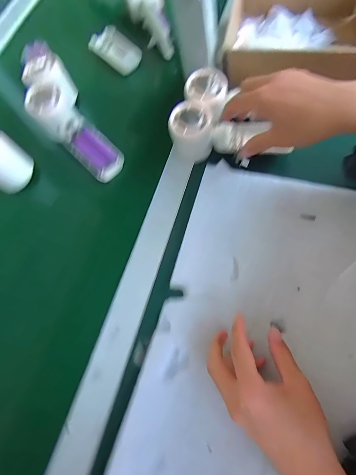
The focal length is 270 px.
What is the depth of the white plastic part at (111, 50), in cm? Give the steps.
Opposite edges: (93, 33), (137, 68)
Physical size ≈ 10.0 cm
Size in pixels = √((137 - 93)² + (68 - 33)²) = 56 px
Distance from the camera = focal length × physical size / size in pixels = 270 × 10.0 / 56 = 48.2 cm
